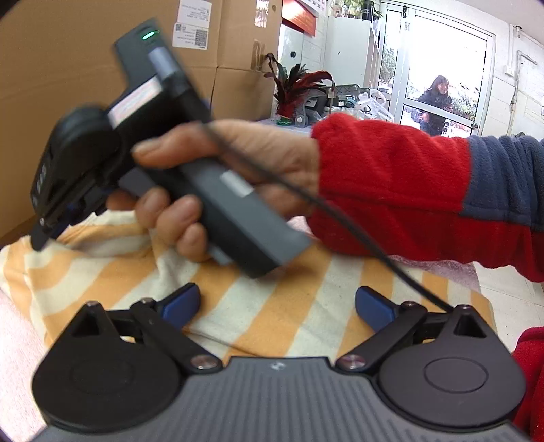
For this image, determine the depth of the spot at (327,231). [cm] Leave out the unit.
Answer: 17.4
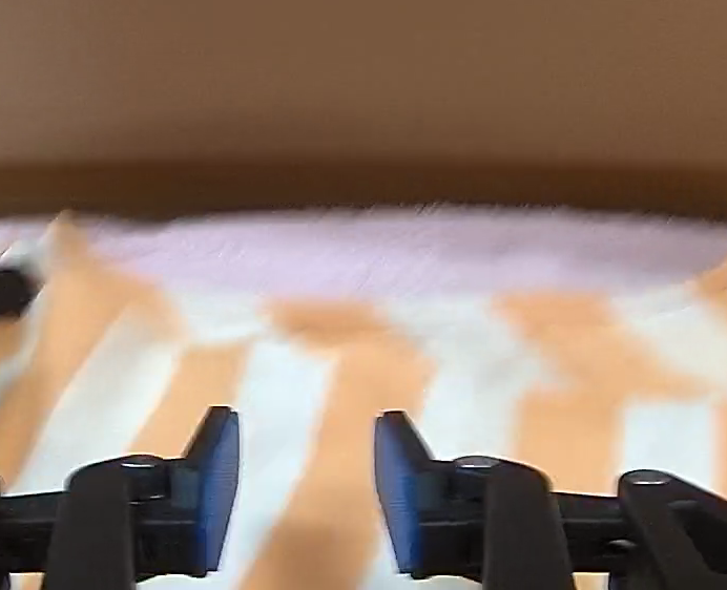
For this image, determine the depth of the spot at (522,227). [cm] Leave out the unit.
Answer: 26.7
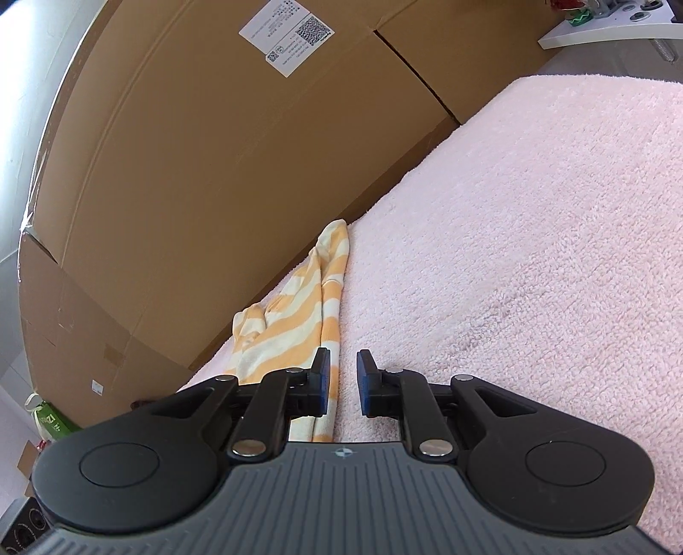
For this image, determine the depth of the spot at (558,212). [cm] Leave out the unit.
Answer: 12.3
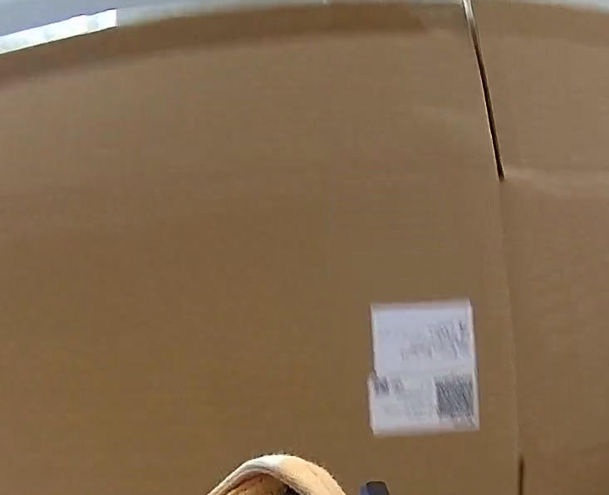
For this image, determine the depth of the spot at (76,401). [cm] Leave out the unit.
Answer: 42.8
